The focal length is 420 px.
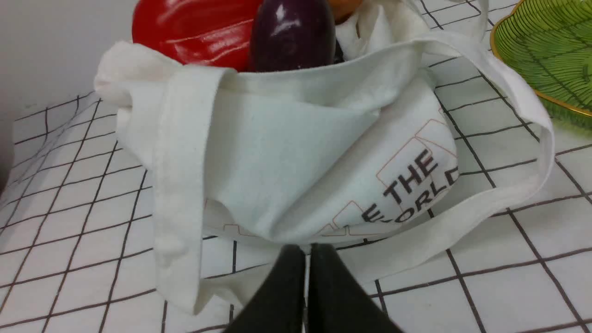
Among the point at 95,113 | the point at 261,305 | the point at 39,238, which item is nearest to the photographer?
the point at 261,305

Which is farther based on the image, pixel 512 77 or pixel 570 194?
pixel 570 194

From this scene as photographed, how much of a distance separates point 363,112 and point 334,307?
13.7cm

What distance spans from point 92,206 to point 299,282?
340mm

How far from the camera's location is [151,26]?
0.229 meters

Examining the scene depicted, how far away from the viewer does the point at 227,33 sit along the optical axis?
0.233m

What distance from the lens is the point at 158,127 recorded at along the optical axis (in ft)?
0.574

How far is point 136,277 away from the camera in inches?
12.02

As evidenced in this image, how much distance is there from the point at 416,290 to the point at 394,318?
0.074ft

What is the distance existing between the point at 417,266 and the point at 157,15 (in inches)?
8.30

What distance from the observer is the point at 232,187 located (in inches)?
7.34

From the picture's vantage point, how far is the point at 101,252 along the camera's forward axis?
0.333 meters

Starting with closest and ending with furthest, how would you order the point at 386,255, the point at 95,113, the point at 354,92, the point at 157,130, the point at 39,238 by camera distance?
the point at 157,130
the point at 354,92
the point at 386,255
the point at 39,238
the point at 95,113

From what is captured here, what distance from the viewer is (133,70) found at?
21.7 centimetres

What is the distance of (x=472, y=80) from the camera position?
1.271 ft

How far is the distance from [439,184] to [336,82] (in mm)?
85

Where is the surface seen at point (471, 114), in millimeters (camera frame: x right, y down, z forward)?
(146, -48, 352)

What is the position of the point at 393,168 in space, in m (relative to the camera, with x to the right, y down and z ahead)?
(0.051, -0.002, 0.223)

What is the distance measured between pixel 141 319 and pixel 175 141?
0.161m

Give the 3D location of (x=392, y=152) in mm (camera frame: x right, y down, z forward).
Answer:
(50, -10, 222)

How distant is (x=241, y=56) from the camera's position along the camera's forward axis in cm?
23.1

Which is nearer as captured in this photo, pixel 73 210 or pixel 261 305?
pixel 261 305

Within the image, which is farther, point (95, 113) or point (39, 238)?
point (95, 113)
